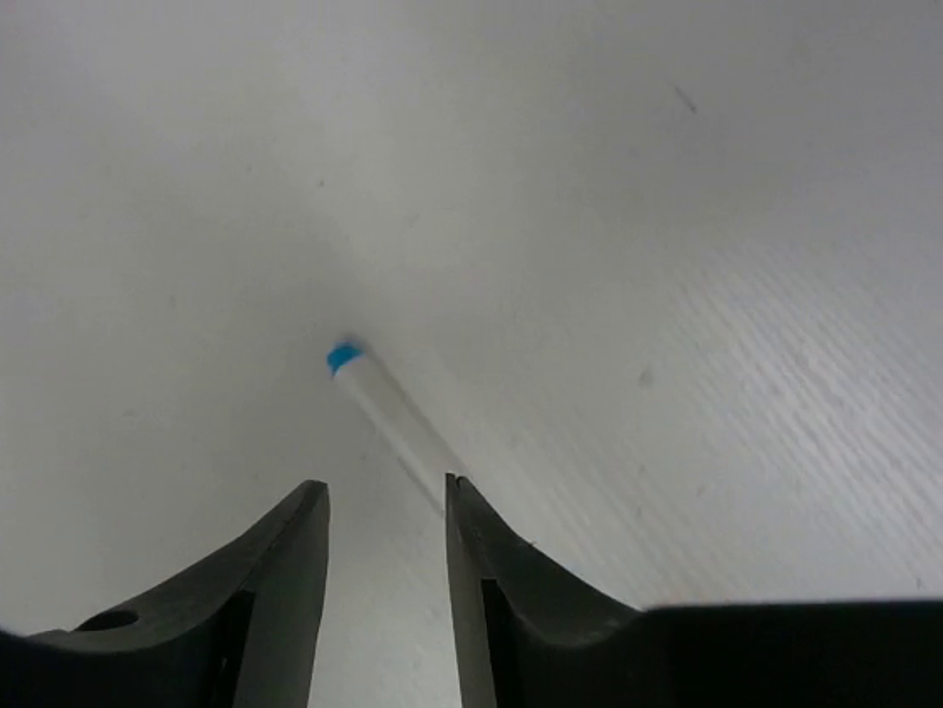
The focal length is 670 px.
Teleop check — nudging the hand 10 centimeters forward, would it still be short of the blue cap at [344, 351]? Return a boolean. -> False
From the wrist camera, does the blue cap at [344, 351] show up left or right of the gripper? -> Left.
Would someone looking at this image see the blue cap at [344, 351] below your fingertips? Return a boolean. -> False.
